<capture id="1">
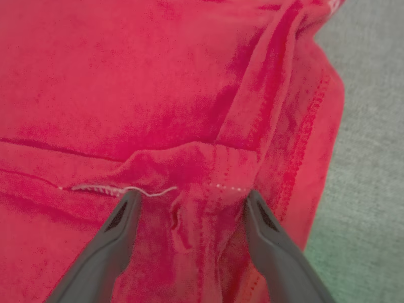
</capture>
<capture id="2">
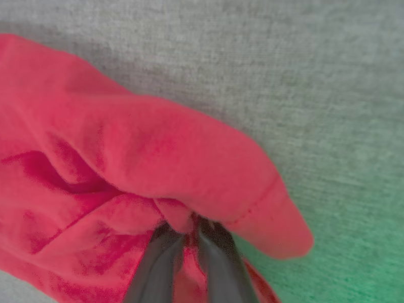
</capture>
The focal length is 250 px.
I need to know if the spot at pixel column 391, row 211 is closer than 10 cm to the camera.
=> Yes
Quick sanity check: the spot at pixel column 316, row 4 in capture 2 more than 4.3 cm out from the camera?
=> Yes
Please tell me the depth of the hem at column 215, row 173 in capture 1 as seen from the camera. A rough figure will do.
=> The hem at column 215, row 173 in capture 1 has a depth from the camera of 10 cm.
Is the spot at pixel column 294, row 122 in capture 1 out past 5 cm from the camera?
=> Yes
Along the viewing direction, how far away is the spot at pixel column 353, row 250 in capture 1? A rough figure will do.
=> From where the picture was taken, the spot at pixel column 353, row 250 in capture 1 is about 11 cm away.
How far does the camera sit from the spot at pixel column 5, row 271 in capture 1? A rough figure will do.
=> The spot at pixel column 5, row 271 in capture 1 appears at a camera distance of 10 cm.
